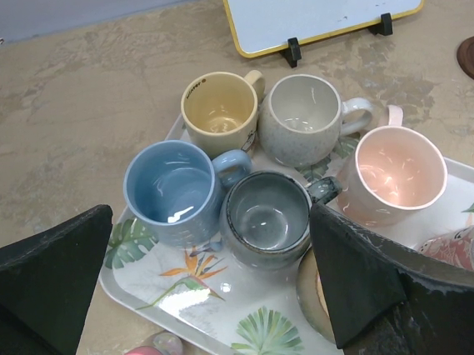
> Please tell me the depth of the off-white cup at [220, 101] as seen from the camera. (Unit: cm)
Maybe 38.4 centimeters.
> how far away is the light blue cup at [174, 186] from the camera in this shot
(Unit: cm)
Looks like 38.6 centimeters.
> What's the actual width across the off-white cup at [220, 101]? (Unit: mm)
Somewhere near 79 millimeters.
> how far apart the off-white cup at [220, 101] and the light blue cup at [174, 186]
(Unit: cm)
Around 11.4 centimeters.
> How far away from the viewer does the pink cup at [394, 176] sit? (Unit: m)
0.364 meters, roughly.
